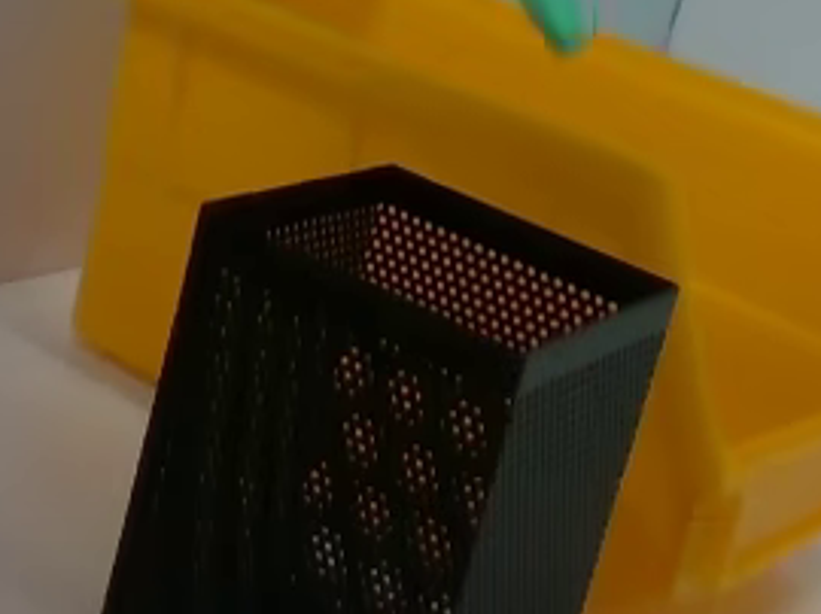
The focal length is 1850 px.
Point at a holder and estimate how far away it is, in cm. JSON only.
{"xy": [369, 496], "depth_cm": 32.8}
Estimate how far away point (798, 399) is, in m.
0.523
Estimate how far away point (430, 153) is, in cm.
45.5
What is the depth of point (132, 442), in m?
0.491
